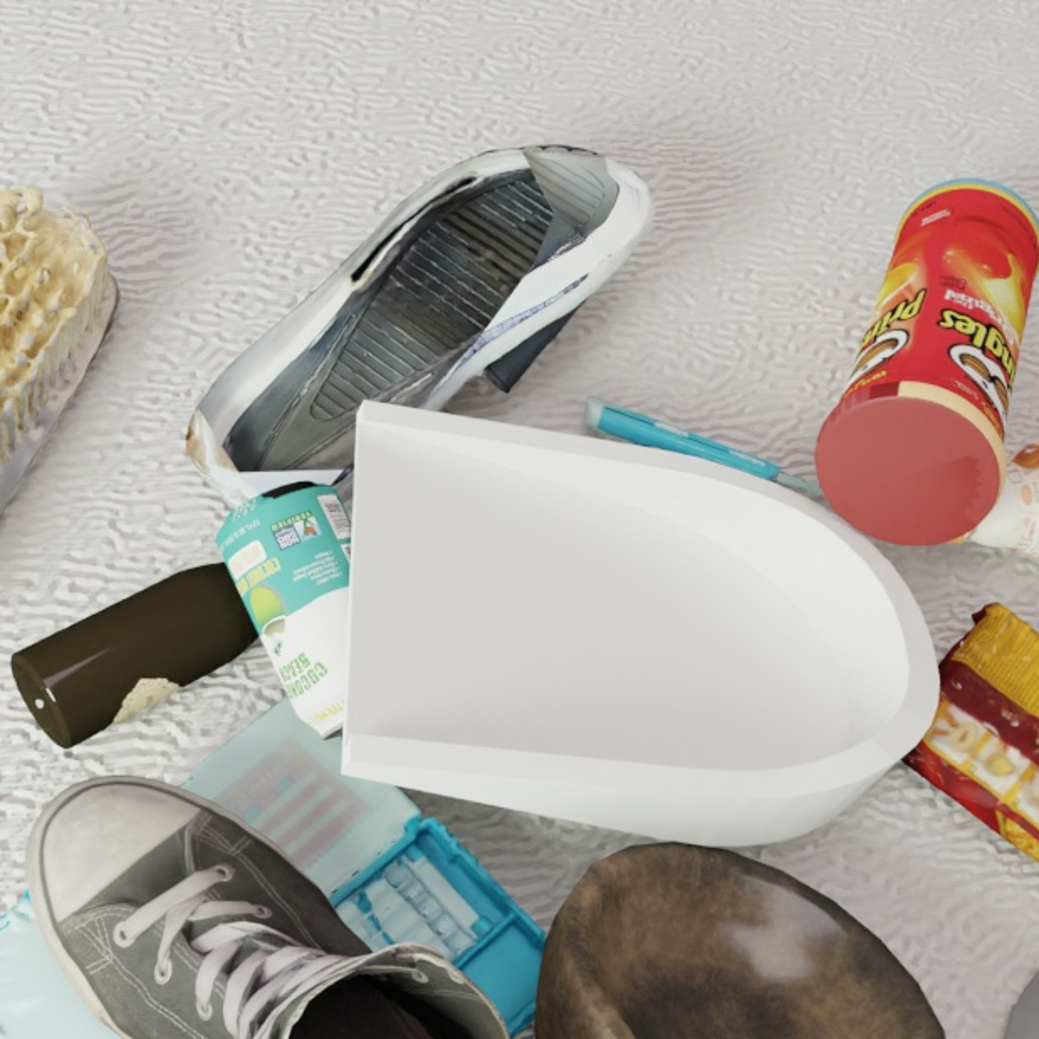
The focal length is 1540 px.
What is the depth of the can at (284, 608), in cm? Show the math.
Edge pixels: (240, 505), (341, 730)
True size parallel to the image plane ≈ 10.4 cm
Apparent size = √((341 − 240)² + (730 − 505)²) = 247 px
Depth = focal length × true size / apparent size = 1540 × 10.4 / 247 = 64.8 cm
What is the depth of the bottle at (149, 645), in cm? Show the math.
Edge pixels: (26, 707), (241, 593)
True size parallel to the image plane ≈ 10.8 cm
Apparent size = √((241 − 26)² + (707 − 593)²) = 243 px
Depth = focal length × true size / apparent size = 1540 × 10.8 / 243 = 68.4 cm
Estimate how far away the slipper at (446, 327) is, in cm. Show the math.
Edge pixels: (228, 504), (603, 155)
True size parallel to the image plane ≈ 25.3 cm
Apparent size = √((603 − 228)² + (504 − 155)²) = 512 px
Depth = focal length × true size / apparent size = 1540 × 25.3 / 512 = 76.1 cm
